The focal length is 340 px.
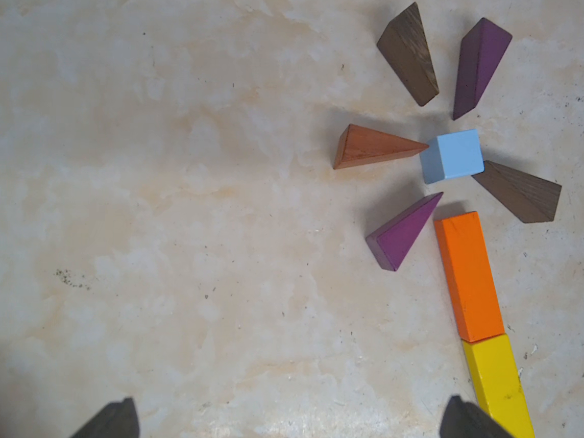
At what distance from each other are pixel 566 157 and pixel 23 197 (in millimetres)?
419

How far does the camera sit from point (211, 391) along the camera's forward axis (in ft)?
0.82

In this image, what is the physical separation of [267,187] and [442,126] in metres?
0.15

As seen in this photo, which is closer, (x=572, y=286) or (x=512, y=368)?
(x=512, y=368)

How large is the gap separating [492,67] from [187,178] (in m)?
0.23

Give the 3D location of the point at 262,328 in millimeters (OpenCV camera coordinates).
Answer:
(-22, 77, 256)

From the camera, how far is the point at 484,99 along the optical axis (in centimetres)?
27.9

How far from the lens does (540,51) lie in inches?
11.23

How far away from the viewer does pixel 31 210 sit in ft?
0.80

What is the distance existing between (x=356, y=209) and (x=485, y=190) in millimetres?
104

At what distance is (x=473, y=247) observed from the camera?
26.0 centimetres

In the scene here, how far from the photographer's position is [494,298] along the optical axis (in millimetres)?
260

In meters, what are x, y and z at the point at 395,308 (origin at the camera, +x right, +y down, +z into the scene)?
(0.079, 0.065, 0.266)

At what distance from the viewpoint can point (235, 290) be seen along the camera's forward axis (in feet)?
0.84

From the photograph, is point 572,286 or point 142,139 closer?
point 142,139

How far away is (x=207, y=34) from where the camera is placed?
25.9 centimetres

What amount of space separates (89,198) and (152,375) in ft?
0.43

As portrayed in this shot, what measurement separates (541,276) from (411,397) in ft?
0.45

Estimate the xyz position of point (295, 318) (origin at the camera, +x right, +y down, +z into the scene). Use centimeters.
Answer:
(0.3, 7.1, 25.9)

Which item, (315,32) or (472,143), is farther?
(315,32)

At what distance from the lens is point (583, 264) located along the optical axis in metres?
0.28
